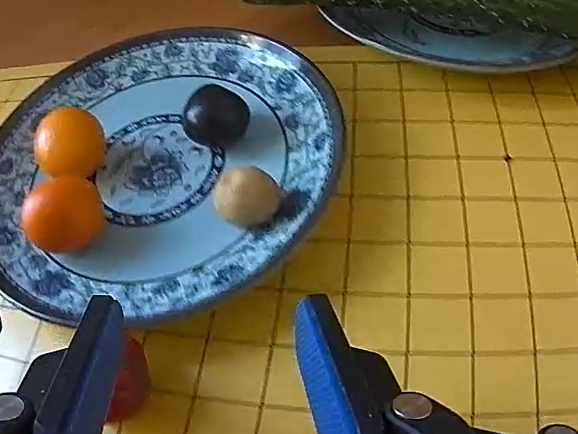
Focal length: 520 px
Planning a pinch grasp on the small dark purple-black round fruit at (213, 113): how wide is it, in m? 0.029 meters
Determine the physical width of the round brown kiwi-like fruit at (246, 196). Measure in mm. 24 millimeters
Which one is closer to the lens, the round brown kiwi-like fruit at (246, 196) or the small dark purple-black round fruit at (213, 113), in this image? The round brown kiwi-like fruit
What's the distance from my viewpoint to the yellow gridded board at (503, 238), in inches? 7.0 inches
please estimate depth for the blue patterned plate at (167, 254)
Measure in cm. 20.2 centimeters
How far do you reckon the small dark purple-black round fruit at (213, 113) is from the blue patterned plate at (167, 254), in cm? 6.3 centimeters
